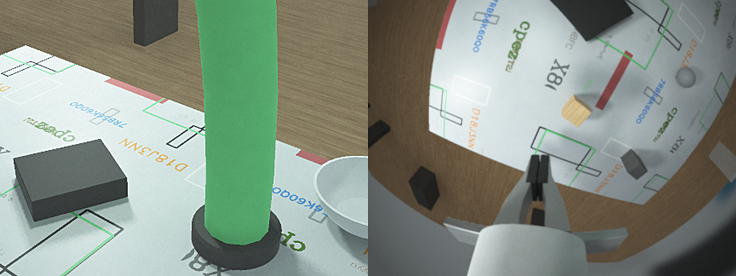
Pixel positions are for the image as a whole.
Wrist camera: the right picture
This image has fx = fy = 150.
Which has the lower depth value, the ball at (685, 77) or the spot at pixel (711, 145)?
ball at (685, 77)
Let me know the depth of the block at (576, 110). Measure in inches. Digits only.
9.0
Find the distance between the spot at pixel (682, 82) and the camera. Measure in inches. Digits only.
7.6
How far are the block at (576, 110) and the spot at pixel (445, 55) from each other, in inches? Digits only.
10.3
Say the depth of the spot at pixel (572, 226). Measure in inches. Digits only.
87.6
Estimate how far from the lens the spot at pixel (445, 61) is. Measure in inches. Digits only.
8.6
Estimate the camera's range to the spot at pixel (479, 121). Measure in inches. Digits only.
11.1
